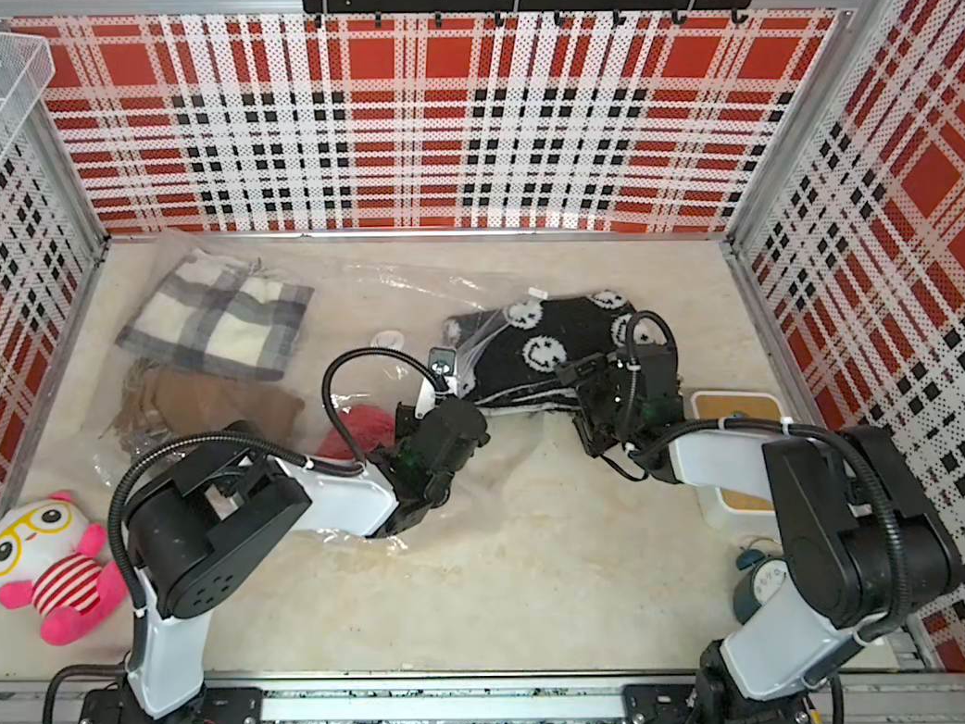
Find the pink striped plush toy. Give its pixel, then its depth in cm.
(42, 555), 79.0 cm
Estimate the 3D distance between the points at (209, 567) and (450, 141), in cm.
84.0
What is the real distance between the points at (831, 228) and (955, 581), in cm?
69.0
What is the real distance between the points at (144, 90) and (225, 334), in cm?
39.6
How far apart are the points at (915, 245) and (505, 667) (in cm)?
73.3
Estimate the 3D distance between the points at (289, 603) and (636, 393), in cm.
49.1
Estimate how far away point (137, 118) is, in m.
1.084
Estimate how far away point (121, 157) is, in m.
1.146
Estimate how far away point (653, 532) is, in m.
0.891
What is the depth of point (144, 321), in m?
1.056
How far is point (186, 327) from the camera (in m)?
1.030
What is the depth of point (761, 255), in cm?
122.2
